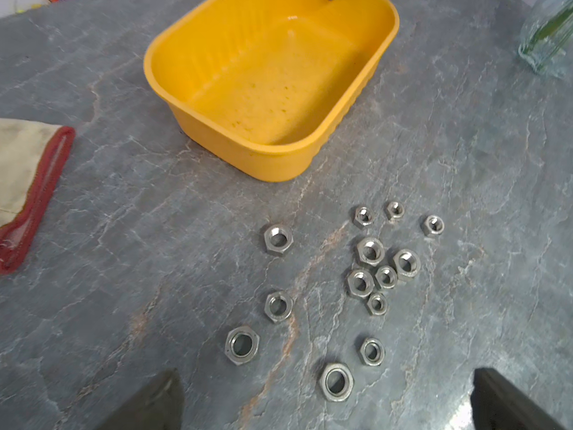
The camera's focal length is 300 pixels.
Operator: tcp to the yellow storage box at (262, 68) along the approach axis, how far
No need to be exact. Say it as you would aloud.
Robot: Thirty-two centimetres
Operator: tcp to the nut at (244, 341) along the approach axis, how far
No need to be exact. Say it as you would aloud.
Robot: Ten centimetres
Operator: In the gripper frame, how far must I translate up or down so I'm aligned with the yellow storage box? No need to be exact. Say it as you would aloud.
Robot: Up seven centimetres
Operator: How far do the fingertips need to slide left or right to match up with the nut at (244, 341)? No need to be exact. Say it as you would aloud.
Robot: Left six centimetres
Operator: How far do the fingertips need to slide left or right to match up with the yellow storage box? No need to be exact. Say it as you would aloud.
Robot: Left seven centimetres
